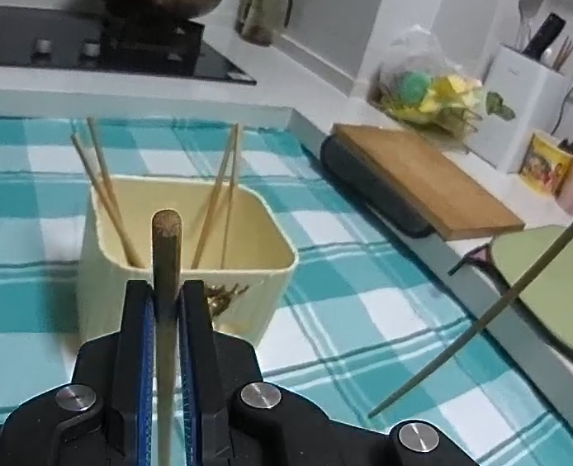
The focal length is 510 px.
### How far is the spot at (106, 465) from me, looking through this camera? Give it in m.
0.067 meters

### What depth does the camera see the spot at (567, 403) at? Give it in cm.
52.1 centimeters

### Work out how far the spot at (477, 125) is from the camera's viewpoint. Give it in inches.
42.1 inches

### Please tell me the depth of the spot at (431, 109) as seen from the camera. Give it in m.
1.018 meters

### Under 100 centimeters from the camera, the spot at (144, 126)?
Yes

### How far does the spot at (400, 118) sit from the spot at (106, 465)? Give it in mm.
1098 millimeters

